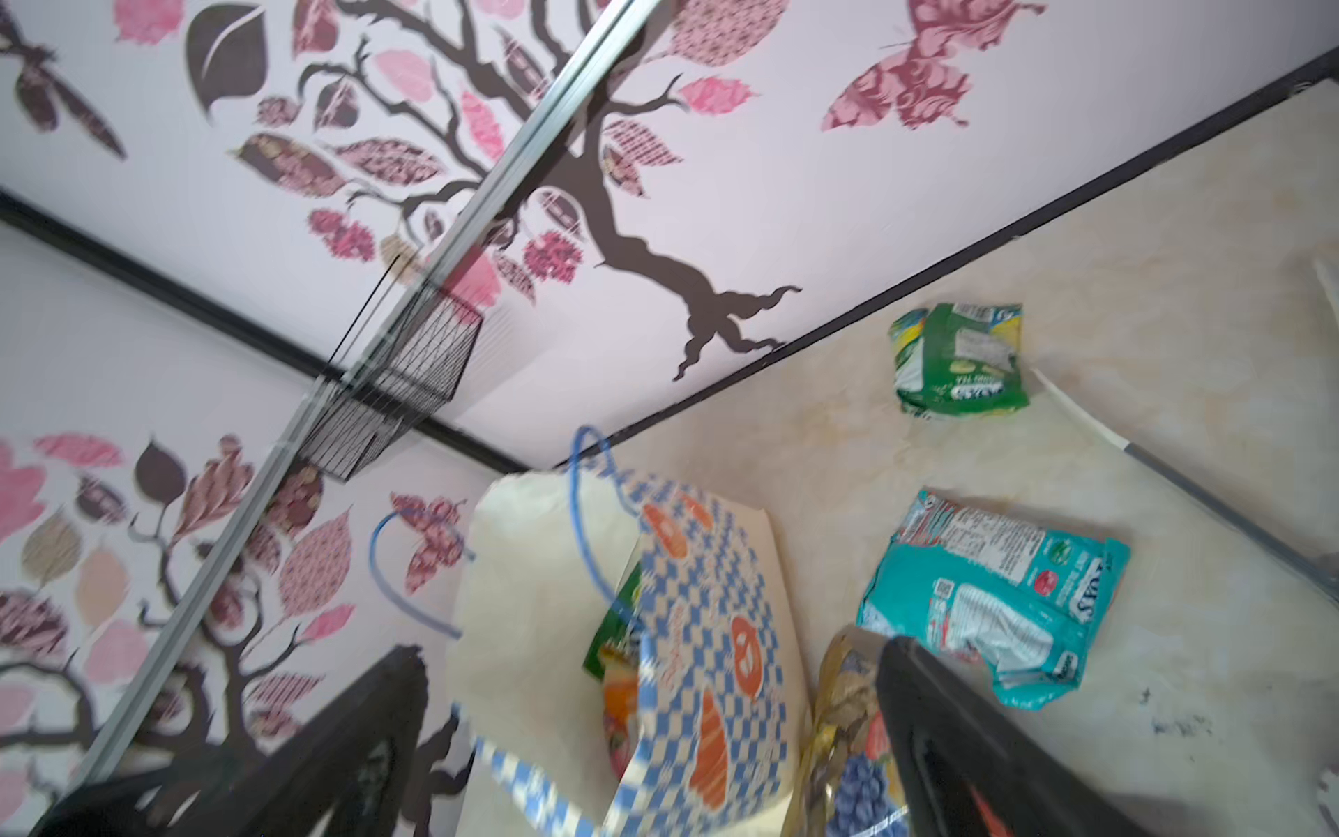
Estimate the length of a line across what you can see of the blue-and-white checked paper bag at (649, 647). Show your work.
True span ≈ 31.2 cm
Endpoints: (451, 652), (797, 645)
Span in the image = √((797 - 451)² + (652 - 645)²) = 346 px
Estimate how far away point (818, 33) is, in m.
0.44
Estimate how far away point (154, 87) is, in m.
0.52
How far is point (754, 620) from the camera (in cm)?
38.4
